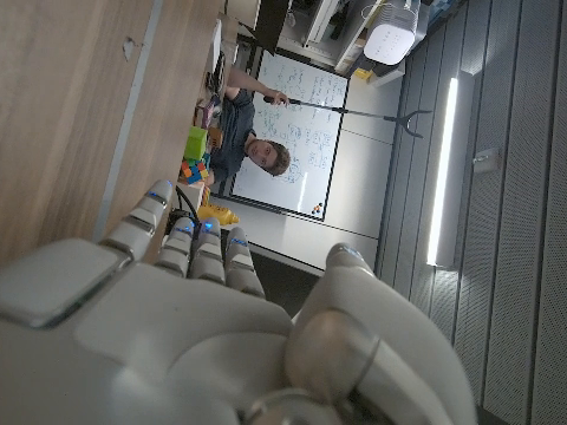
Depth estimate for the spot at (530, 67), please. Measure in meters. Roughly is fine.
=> 1.5 m
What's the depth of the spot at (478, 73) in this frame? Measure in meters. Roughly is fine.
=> 1.8 m
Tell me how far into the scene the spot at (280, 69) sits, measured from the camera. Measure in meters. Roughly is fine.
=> 2.1 m
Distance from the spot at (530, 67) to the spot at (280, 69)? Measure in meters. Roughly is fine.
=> 1.5 m
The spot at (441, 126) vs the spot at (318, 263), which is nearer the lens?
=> the spot at (441, 126)
